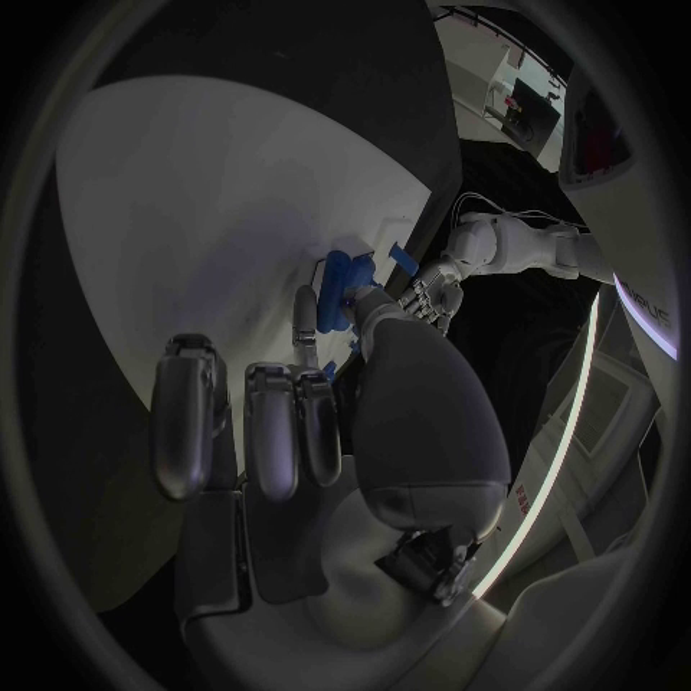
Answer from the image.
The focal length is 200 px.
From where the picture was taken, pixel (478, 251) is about 30.8 cm away.
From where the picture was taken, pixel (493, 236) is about 30.3 cm away.
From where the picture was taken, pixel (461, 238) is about 31.7 cm away.
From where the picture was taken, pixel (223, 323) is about 11.2 cm away.
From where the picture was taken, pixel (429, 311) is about 37.0 cm away.
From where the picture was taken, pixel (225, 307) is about 10.7 cm away.
